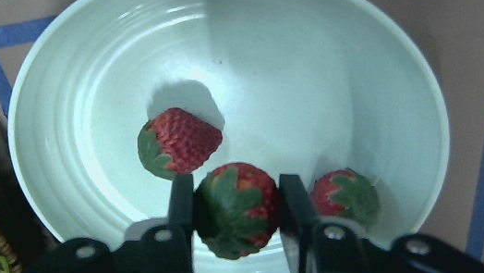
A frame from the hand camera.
The left-right offset of the pale mint plate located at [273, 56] with respect to the end effector is 1.7 cm to the right.
The distance between the lens and the pale mint plate is 18.7 cm.
The strawberries sit 2.2 cm from the gripper's fingertips.
